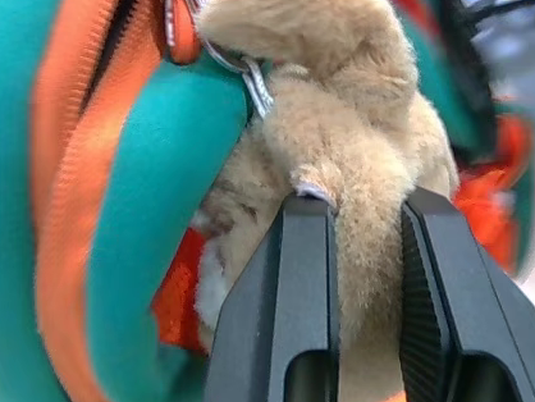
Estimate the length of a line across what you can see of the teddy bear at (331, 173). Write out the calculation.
True size ~ 5.0 cm
Edge pixels: (220, 171), (457, 176)
Size in the image = sqrt((457 - 220)**2 + (176 - 171)**2) = 237 px
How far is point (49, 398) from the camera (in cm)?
10.1
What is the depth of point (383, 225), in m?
0.09
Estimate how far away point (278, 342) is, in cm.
6.1
